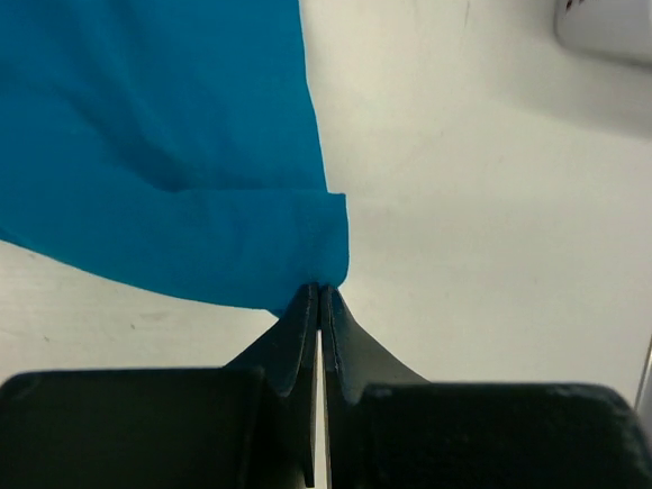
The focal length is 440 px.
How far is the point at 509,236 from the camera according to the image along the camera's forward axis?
318 mm

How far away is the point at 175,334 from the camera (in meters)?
0.268

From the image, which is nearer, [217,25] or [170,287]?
[217,25]

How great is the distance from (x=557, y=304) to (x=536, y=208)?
80 mm

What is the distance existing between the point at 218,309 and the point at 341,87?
6.09 inches

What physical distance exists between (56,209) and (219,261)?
9.0 centimetres

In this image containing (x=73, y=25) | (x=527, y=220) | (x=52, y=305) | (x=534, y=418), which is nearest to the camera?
(x=534, y=418)

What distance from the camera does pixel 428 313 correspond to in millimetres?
312

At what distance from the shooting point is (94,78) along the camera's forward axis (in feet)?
0.750

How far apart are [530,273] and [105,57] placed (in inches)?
12.17

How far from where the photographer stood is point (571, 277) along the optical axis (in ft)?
1.114

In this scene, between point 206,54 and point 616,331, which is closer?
point 206,54

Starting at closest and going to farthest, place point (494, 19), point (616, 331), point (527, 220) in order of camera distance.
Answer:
point (494, 19), point (527, 220), point (616, 331)

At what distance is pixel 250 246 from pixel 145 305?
7.1 cm

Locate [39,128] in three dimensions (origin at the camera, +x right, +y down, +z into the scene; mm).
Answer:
(-148, -60, 226)

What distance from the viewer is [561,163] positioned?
1.041 ft

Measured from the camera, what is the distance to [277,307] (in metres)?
0.274

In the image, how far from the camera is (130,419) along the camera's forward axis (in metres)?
0.032

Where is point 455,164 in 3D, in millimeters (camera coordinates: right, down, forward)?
(87, -53, 296)

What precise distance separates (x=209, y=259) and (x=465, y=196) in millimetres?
174

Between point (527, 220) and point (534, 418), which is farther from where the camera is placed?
point (527, 220)

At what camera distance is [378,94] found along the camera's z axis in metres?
0.273

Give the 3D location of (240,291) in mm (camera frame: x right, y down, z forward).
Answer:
(-52, 28, 267)
